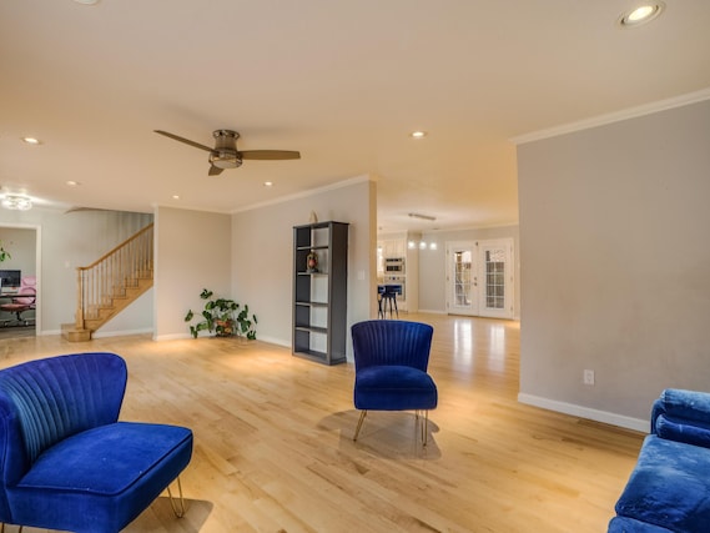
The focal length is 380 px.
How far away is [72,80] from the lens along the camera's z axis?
2.49 m

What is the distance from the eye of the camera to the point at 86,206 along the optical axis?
723 cm

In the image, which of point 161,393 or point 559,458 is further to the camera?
point 161,393

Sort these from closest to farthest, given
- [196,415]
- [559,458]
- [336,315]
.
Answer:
[559,458] < [196,415] < [336,315]

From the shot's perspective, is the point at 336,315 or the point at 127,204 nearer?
the point at 336,315

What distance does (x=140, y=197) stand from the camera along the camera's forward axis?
637 cm

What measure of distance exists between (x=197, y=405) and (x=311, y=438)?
138 centimetres

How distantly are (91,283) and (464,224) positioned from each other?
8918mm

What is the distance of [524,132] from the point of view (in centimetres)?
361

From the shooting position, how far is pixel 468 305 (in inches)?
430

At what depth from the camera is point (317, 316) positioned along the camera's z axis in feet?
19.6

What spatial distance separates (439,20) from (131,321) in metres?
8.16

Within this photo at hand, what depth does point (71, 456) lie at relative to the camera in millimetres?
1602

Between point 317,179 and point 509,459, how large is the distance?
401 cm

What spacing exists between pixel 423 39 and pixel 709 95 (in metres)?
2.29

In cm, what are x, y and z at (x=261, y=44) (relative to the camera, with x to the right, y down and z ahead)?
(-55, -129, 216)

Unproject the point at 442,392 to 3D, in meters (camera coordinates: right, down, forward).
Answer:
(0.93, 1.35, 4.09)

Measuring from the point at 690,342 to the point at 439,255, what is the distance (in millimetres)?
8620

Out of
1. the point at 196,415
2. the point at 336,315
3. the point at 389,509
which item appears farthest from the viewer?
the point at 336,315

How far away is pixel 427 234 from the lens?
1179 centimetres

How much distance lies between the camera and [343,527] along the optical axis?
1884 mm

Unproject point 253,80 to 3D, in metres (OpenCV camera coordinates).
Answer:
(-0.70, -1.28, 2.57)

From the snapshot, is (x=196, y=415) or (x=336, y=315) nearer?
(x=196, y=415)
